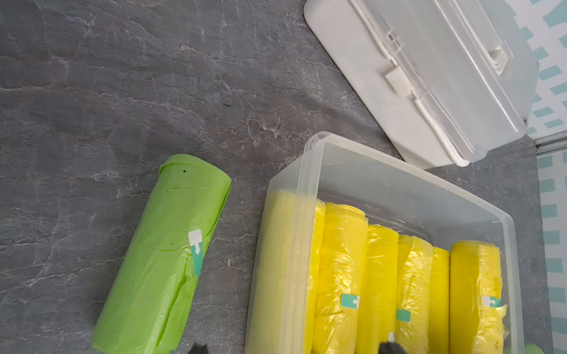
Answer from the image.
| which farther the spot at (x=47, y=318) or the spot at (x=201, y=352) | the spot at (x=47, y=318) |
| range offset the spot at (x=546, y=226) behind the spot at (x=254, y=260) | 16.4 inches |
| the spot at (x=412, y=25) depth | 11.3 inches |
